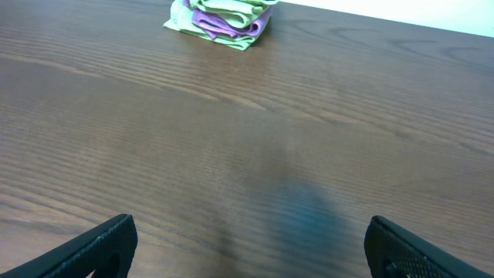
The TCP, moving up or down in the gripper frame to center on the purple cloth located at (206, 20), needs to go 7 cm up.
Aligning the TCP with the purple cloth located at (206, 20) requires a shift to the left.
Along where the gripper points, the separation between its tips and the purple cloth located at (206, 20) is 34 cm.
